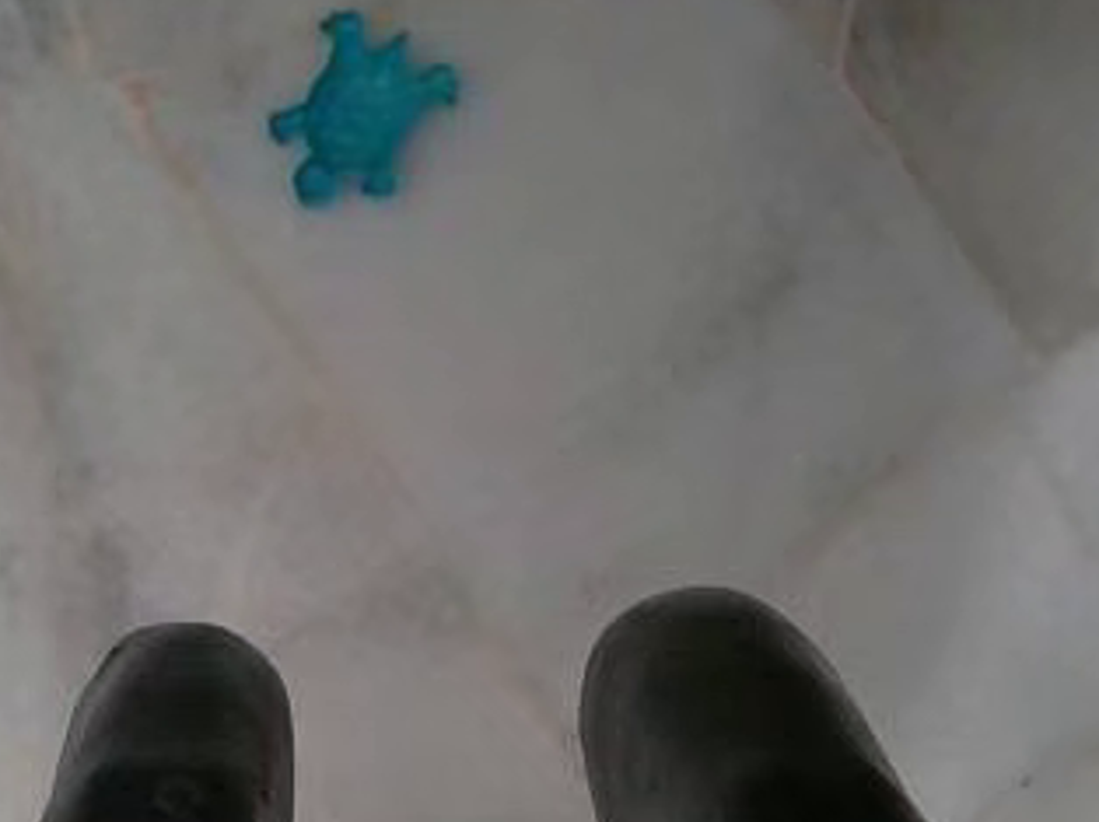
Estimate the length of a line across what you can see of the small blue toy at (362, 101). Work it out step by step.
True size ≈ 9.3 cm
Edge pixels: (298, 196), (406, 37)
Apparent size = √((406 - 298)² + (196 - 37)²) = 192 px
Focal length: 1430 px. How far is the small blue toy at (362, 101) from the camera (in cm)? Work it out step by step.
Depth = focal length · true size / apparent size = 1430 · 9.3 / 192 = 69.3 cm
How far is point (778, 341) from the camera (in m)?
0.68
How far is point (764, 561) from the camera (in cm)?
67.1
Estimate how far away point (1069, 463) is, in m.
0.68
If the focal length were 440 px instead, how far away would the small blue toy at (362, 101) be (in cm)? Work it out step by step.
Depth = focal length · true size / apparent size = 440 · 9.3 / 192 = 21.3 cm
